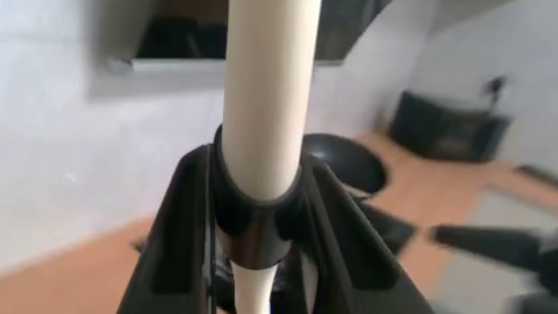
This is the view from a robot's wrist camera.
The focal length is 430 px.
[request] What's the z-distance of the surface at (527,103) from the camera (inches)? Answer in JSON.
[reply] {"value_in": 86.6}
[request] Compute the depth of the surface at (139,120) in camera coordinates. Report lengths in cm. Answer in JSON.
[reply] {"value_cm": 84.5}
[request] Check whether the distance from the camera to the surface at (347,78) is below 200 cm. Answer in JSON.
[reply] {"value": true}
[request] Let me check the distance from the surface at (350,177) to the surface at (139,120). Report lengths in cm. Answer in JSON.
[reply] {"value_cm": 64.2}
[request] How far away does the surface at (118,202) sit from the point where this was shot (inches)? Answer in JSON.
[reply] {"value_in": 34.6}
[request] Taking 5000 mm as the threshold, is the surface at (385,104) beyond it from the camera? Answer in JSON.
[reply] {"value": false}
